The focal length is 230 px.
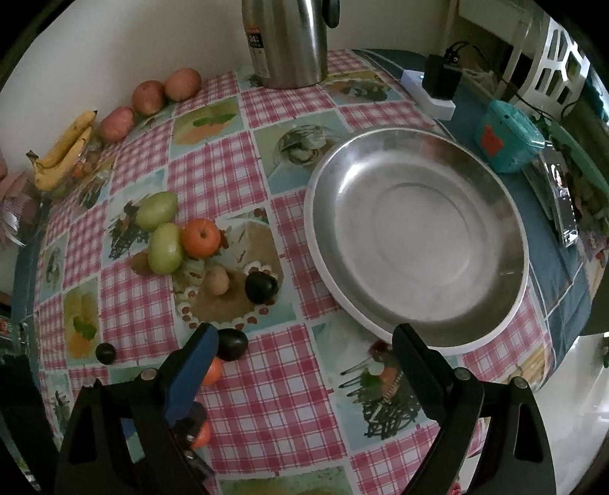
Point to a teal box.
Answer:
[508, 135]

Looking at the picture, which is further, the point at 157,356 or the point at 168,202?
the point at 168,202

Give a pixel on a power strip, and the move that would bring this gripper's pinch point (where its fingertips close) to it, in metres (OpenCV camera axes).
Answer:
[439,108], offset (0.199, -0.263, 0.117)

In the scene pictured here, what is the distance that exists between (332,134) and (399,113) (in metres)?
0.117

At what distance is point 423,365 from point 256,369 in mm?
145

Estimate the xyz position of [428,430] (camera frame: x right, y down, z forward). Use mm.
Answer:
(106, 143, 138)

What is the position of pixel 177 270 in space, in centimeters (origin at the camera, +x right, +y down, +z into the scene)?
(-13.0, 0.9, 21.6)

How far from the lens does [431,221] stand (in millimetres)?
211

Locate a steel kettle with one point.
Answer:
(287, 38)

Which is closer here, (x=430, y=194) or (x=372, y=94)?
(x=430, y=194)

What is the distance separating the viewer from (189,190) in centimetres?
24.7

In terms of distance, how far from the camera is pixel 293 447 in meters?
0.149

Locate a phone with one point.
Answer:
(563,202)

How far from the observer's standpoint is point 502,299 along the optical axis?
0.159 meters

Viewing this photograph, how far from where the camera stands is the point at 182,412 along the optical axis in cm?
6.5

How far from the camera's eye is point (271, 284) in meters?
0.185

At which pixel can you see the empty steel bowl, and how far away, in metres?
[417, 232], 0.208 metres

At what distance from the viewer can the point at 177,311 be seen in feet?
0.661

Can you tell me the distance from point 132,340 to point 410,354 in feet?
0.849

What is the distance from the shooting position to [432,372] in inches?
2.71

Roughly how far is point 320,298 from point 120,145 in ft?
1.565

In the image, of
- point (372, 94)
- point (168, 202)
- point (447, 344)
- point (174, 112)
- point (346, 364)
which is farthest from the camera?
point (174, 112)
